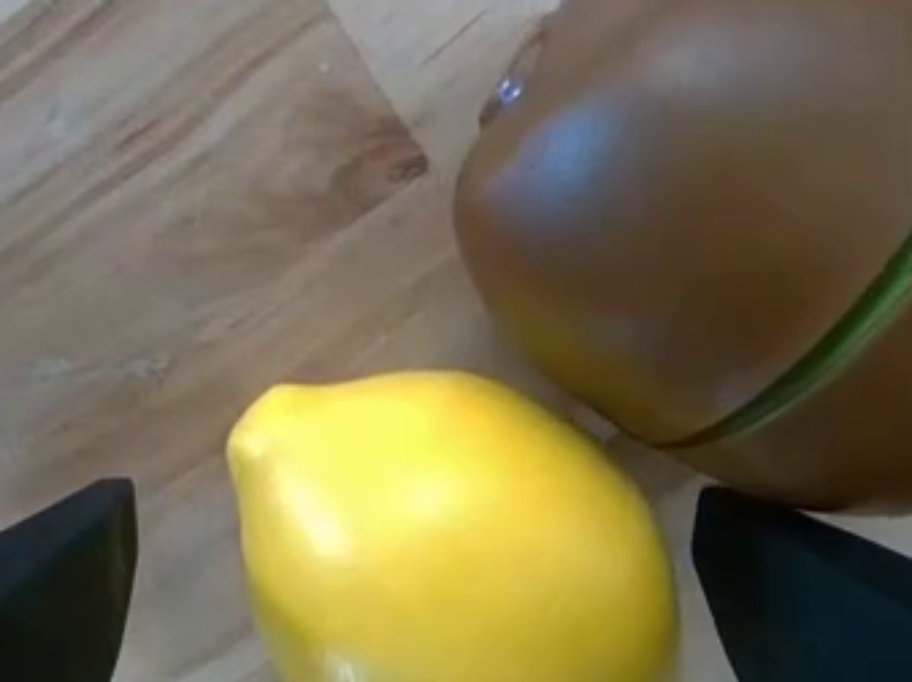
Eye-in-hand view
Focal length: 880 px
up or down in the picture so the gripper points at the brown kiwi located at (815, 204) -> up
How far from the tips of my gripper is the yellow lemon located at (447, 569), in millimeters? -> 26
State whether the brown kiwi located at (815, 204) appears left or right of the gripper. -> right
